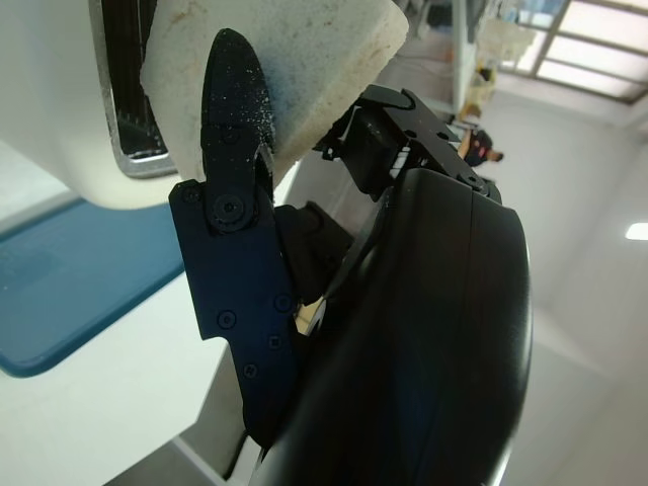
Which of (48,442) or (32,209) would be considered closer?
(32,209)

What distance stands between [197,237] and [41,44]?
0.11 meters

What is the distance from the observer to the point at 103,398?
1.487 ft

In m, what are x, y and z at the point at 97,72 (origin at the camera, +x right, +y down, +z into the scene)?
(-0.092, -0.071, 0.128)

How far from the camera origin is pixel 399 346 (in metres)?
0.06

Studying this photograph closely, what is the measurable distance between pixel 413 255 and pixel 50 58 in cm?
15.3

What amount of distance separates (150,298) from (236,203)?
44.1 centimetres

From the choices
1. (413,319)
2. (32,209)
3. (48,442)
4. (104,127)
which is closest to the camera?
(413,319)

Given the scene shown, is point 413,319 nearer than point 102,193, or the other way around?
point 413,319

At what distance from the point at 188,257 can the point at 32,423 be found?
19.07 inches

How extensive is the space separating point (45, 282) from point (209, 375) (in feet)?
1.61

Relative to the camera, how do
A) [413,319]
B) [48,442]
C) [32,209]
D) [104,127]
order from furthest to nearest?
[48,442] → [32,209] → [104,127] → [413,319]

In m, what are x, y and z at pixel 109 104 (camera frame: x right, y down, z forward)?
(-0.094, -0.061, 0.138)

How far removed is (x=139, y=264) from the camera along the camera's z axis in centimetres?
40.0

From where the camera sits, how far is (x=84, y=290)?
1.156 feet

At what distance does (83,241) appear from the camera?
1.061 ft

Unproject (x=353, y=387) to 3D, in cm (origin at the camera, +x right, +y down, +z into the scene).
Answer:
(0.7, 2.7, 5.7)

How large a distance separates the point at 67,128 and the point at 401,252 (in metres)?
0.15

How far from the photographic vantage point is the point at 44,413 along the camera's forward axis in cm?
37.2

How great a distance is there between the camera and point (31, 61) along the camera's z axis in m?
0.12

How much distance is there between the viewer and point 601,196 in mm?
3052

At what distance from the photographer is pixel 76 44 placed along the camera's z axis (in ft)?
0.39
